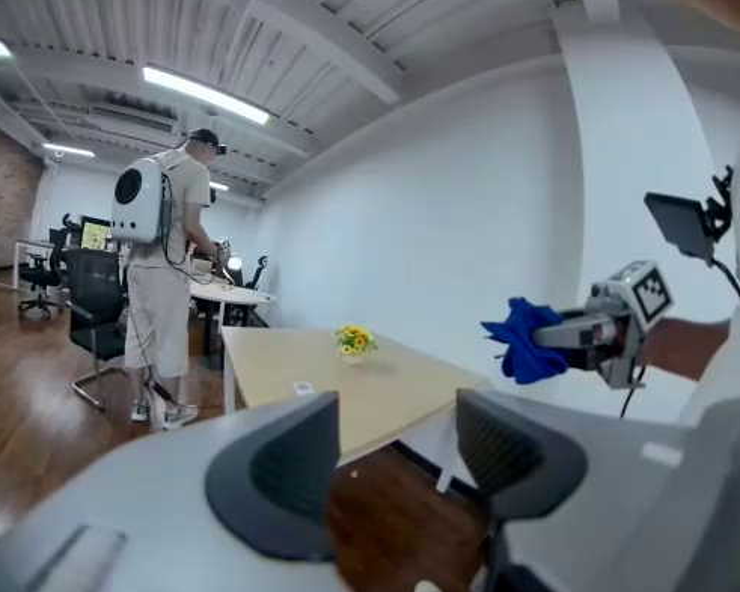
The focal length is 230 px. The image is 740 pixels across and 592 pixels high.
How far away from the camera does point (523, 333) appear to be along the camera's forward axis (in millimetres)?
242

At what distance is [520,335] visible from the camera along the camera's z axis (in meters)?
0.243

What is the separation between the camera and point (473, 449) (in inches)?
3.23

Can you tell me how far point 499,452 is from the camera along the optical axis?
0.066 metres

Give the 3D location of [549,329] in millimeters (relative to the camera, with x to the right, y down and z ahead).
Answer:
(213, 43, 226)

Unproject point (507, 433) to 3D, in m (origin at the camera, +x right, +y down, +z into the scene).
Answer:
(0.045, 0.047, 0.063)

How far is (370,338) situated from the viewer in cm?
89.7

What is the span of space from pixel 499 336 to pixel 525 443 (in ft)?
0.780

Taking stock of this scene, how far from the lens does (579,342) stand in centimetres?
19.6

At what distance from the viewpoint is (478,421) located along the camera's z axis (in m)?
0.082

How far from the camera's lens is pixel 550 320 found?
236mm

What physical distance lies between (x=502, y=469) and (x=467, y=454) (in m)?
0.024

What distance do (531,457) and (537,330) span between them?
24.2 cm

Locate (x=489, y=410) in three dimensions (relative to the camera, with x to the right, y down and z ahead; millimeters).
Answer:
(45, 45, 77)

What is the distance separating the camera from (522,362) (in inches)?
9.57

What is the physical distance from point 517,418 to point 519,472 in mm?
18
